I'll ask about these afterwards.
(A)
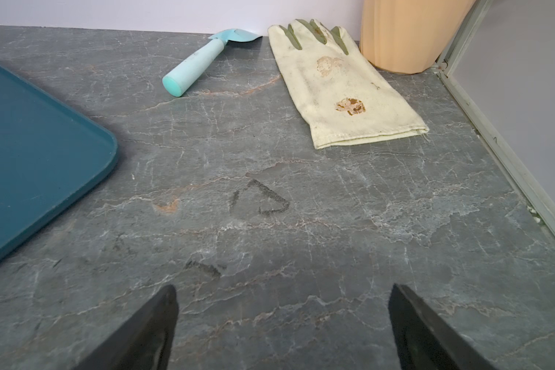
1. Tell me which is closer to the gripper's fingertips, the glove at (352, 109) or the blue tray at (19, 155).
glove
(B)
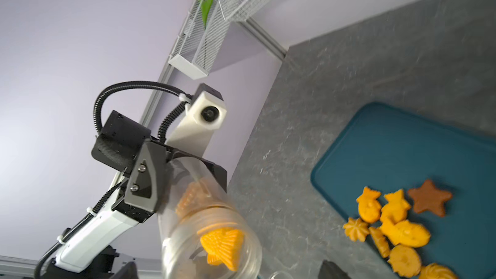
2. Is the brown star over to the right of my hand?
yes
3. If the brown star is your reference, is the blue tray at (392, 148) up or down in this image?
up
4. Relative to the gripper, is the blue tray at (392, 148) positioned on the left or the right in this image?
right
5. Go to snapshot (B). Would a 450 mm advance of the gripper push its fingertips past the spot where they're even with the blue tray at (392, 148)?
yes
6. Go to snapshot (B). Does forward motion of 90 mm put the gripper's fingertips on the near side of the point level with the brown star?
yes
